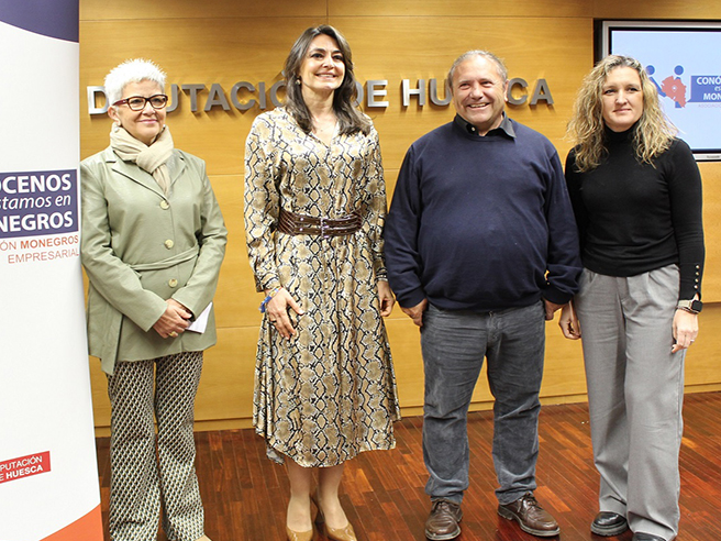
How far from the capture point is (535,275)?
299 cm

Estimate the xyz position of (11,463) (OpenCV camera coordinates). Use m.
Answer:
(-1.01, 0.56, 2.26)

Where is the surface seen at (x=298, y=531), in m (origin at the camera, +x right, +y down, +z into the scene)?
(-0.24, 1.00, 3.05)

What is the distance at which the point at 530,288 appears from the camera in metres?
2.98

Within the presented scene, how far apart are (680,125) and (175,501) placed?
3.71 metres

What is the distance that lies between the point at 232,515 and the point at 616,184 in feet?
6.61

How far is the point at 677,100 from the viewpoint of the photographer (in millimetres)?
4944

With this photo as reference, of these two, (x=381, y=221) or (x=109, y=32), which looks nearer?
(x=381, y=221)

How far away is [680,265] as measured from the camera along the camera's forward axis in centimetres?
290

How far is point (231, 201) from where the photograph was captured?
4392 millimetres

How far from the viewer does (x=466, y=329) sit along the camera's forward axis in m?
3.00

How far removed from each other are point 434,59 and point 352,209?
73.5 inches

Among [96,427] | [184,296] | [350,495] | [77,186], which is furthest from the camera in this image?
[96,427]

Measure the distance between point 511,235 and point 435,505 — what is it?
43.3 inches

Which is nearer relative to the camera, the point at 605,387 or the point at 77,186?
the point at 77,186

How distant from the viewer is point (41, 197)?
2.25 meters

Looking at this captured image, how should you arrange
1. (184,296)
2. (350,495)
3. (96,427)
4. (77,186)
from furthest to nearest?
1. (96,427)
2. (350,495)
3. (184,296)
4. (77,186)

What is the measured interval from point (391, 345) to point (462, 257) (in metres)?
1.79

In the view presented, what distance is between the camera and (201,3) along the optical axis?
4.24 m

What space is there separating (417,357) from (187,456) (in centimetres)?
198

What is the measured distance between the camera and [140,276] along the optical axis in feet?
8.96

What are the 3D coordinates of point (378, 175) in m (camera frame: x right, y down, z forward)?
(0.07, -0.35, 3.02)

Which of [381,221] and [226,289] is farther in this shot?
[226,289]
